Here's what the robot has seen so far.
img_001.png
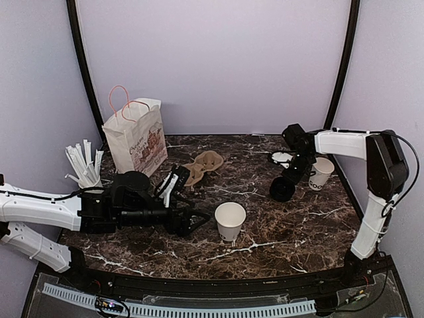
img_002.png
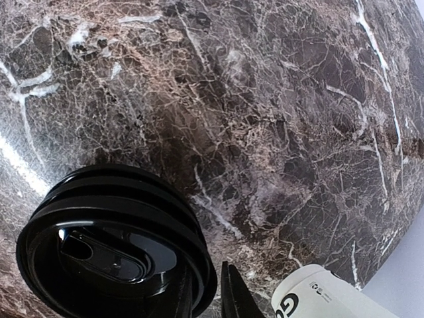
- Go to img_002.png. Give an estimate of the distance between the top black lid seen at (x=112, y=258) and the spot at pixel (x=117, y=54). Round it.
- 10 cm
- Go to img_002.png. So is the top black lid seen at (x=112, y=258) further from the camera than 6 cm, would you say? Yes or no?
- Yes
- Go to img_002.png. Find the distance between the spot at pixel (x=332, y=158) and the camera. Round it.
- 15 cm
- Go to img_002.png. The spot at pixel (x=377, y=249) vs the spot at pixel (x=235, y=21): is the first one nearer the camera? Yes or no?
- No
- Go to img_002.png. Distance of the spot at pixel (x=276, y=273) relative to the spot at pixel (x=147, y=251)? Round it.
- 12 cm
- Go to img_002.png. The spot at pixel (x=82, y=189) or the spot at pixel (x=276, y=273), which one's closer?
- The spot at pixel (x=82, y=189)
